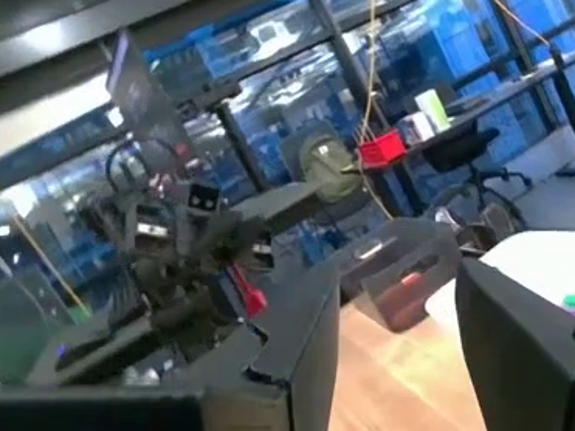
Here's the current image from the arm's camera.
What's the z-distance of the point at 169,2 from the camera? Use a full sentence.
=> The distance from the camera to the point at 169,2 comes out to 2.78 m.
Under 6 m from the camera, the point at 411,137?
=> Yep
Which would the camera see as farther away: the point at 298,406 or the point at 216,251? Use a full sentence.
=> Comparing the point at 298,406 with the point at 216,251, the object at greater depth is the point at 216,251.
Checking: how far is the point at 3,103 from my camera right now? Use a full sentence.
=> The z-distance from the camera to the point at 3,103 is 2.67 m.
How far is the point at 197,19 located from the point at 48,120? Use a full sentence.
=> In the real scene, the point at 197,19 and the point at 48,120 are separated by 0.95 m, point to point.
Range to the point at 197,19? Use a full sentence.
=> The point at 197,19 is at a depth of 2.86 m.
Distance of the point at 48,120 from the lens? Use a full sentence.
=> The camera sees the point at 48,120 at a depth of 2.72 m.
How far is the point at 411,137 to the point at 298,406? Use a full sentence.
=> Measured point to point, the point at 411,137 and the point at 298,406 are 2.62 m apart.
